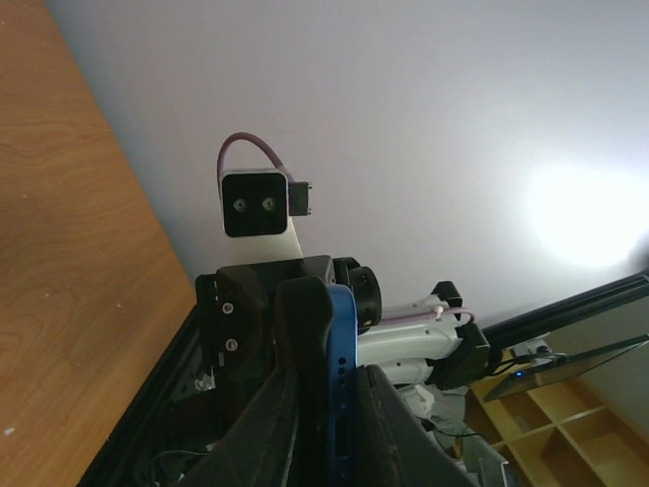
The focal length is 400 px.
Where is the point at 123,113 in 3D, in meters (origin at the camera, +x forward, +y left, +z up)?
(0.683, 0.344, 0.228)

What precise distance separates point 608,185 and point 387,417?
34.08 inches

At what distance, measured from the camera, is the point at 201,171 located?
718mm

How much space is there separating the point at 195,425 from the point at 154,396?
7.1cm

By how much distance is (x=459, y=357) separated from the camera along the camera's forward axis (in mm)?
447

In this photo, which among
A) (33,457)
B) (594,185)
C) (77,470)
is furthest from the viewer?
(594,185)

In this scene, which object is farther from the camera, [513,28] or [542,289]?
[542,289]

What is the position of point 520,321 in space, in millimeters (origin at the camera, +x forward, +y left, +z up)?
(816, -413, -158)

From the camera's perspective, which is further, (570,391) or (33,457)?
(570,391)

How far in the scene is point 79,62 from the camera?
2.167ft

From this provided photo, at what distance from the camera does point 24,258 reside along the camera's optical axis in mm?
383

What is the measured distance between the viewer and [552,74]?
677 mm

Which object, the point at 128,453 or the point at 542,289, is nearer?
the point at 128,453

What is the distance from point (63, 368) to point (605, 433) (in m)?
4.546

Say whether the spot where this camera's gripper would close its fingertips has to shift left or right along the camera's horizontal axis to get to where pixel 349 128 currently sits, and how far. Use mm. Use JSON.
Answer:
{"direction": "right", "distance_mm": 49}

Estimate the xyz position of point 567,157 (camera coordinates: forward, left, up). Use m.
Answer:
(0.719, -0.450, 0.159)

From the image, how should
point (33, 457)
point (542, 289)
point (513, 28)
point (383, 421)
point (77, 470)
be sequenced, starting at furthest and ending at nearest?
point (542, 289), point (513, 28), point (77, 470), point (33, 457), point (383, 421)

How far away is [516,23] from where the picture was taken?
656 mm

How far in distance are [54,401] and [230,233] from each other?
25.8 centimetres

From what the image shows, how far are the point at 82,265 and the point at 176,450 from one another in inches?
9.57

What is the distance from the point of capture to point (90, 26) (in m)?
0.650

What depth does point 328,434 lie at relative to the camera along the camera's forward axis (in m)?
0.079

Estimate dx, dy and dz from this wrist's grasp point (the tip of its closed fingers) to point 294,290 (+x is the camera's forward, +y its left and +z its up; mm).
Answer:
(-1, 8, 24)

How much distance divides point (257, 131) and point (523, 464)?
4.058 meters

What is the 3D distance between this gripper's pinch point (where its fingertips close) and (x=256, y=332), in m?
0.096

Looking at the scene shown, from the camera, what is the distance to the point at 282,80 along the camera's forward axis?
0.683 metres

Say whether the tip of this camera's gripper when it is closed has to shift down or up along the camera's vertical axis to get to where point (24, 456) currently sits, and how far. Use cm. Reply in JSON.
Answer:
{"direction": "down", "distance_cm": 13.2}
